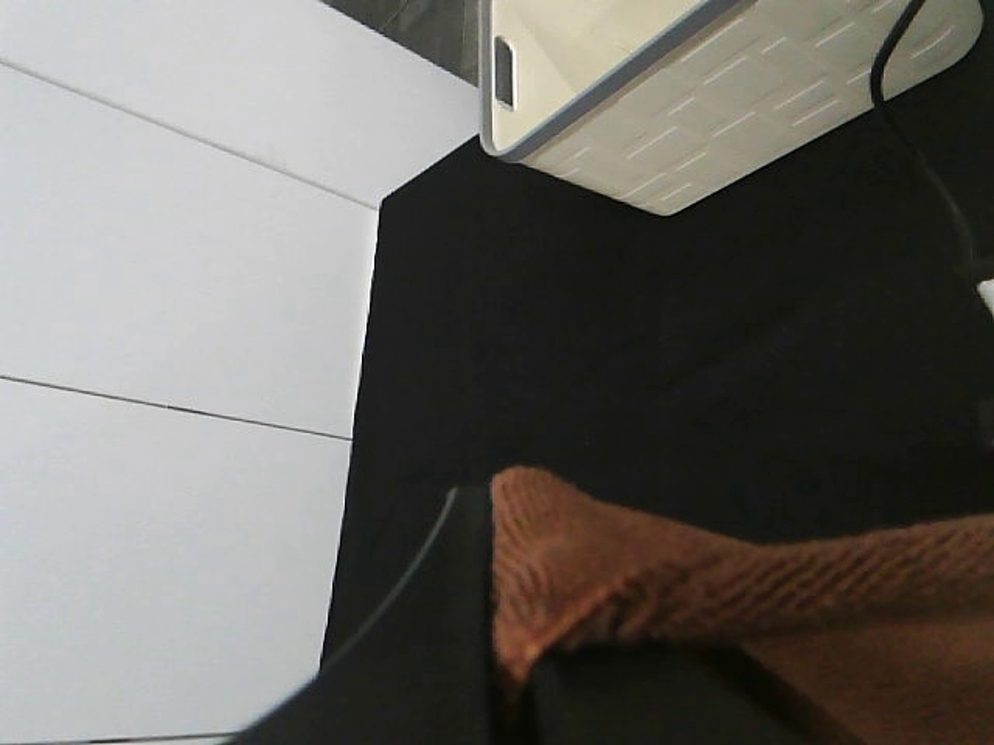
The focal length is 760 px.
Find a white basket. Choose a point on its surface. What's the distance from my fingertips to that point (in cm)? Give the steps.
Where the fingertips would meet: pixel (493, 540), depth ≈ 12.1 cm
White basket: pixel (732, 95), depth ≈ 58.2 cm
Forward = object depth − fingertip depth = 58.2 − 12.1 = 46.1 cm
Right of the fingertips ≈ 18.0 cm
Down from the fingertips ≈ -21.5 cm
Straight-line distance = √(forward² + right² + down²) = √(46.1² + 18.0² + (-21.5)²) = 54.0 cm
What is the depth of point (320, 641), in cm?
100.6
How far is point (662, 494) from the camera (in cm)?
68.3
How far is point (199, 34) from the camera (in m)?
1.076
